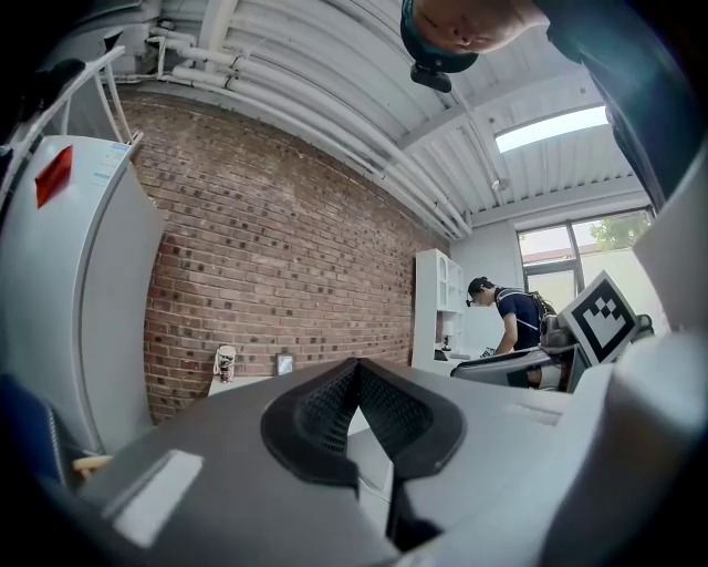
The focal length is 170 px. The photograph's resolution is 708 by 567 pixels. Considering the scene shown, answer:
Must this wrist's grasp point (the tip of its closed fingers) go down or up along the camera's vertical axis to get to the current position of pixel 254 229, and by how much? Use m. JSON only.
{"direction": "up", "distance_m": 0.345}

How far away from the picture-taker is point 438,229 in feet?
7.960

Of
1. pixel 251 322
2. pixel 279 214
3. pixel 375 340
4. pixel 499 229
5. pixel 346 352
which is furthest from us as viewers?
pixel 499 229

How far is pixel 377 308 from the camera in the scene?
1429mm

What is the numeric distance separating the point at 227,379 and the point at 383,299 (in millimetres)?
1260

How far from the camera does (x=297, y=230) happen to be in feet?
3.405

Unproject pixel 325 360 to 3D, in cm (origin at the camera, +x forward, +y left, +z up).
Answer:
(107.7, 20.2, -55.3)

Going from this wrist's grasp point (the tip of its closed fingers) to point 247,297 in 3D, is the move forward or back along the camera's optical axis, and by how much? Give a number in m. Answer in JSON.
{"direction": "forward", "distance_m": 0.712}

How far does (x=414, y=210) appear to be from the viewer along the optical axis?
201.0 centimetres

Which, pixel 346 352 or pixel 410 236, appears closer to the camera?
pixel 346 352

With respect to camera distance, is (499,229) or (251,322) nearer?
(251,322)

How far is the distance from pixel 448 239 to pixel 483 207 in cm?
79.4

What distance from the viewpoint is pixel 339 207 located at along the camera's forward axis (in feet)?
4.161

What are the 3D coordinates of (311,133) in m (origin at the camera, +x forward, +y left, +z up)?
(0.985, 0.324, 1.083)

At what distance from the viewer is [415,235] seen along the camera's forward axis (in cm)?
195.7

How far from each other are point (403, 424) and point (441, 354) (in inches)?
70.75

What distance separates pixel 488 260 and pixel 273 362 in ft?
9.482

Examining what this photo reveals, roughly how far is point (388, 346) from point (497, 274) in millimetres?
1955

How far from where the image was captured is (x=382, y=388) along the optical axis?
0.265ft

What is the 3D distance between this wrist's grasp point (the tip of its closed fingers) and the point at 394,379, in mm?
34

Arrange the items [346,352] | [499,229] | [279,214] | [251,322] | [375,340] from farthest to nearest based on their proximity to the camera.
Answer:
[499,229], [375,340], [346,352], [279,214], [251,322]

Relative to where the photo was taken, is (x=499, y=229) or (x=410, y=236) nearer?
(x=410, y=236)

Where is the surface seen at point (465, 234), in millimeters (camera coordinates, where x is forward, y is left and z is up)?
(2363, -1760, 734)

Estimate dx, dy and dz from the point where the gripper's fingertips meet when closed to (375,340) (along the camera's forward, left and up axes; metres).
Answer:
(1.272, -0.166, -0.465)

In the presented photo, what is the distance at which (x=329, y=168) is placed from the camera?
4.059 ft

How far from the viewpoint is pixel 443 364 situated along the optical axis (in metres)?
1.348

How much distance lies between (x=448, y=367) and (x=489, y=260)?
1.786 metres
